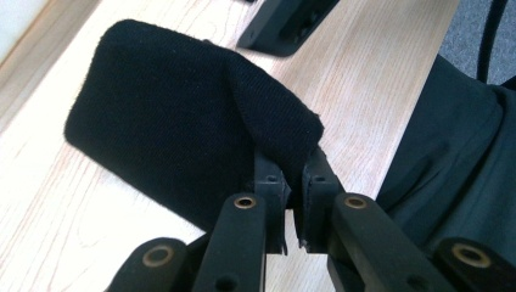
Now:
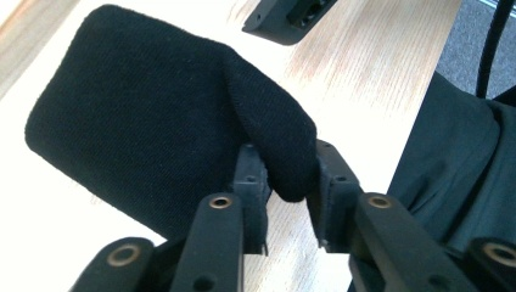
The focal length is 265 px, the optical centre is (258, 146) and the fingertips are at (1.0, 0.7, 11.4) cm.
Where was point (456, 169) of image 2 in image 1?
[459, 149]
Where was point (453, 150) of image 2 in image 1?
[456, 131]
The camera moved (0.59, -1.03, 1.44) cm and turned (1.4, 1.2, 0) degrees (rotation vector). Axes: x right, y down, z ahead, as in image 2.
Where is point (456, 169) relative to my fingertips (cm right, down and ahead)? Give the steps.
Same point in image 1: (459, 149)
Lens distortion: small
With the camera's turn undone = (459, 149) rotated by (-1.4, -1.2, 0) degrees = (451, 155)
Disparity in y = 155 - 169 = -14 px
Pixels from centre = 155 - 146 = 9 px
Depth = (focal length * move down - pixels from centre * move ahead) / disparity = (265 * (-1.03) - 9 * 1.44) / (-14) = (-272.95 - 12.96) / (-14) = -285.91 / (-14) = 20.4 cm
Right of the camera: about 15.5 cm
Down from the camera: about 1.8 cm
From the fingertips = (right, down, depth) - fingertips = (15.5, 1.8, 20.4) - (1.0, 0.7, 11.4) = (14.5, 1.1, 9.0) cm
Between the fingers? no
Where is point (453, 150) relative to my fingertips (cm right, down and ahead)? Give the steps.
Same point in image 1: (456, 131)
Lens distortion: small
With the camera's turn undone = (456, 131) rotated by (-1.4, -1.2, 0) degrees = (447, 138)
Disparity in y = 138 - 150 = -12 px
Pixels from centre = 138 - 146 = -8 px
Depth = (focal length * move down - pixels from centre * move ahead) / disparity = (265 * (-1.03) - (-8) * 1.44) / (-12) = (-272.95 - (-11.52)) / (-12) = -261.43 / (-12) = 21.8 cm
Right of the camera: about 16.2 cm
Down from the camera: about 0.3 cm
From the fingertips = (right, down, depth) - fingertips = (16.2, 0.3, 21.8) - (1.0, 0.7, 11.4) = (15.2, -0.4, 10.4) cm
Between the fingers? no
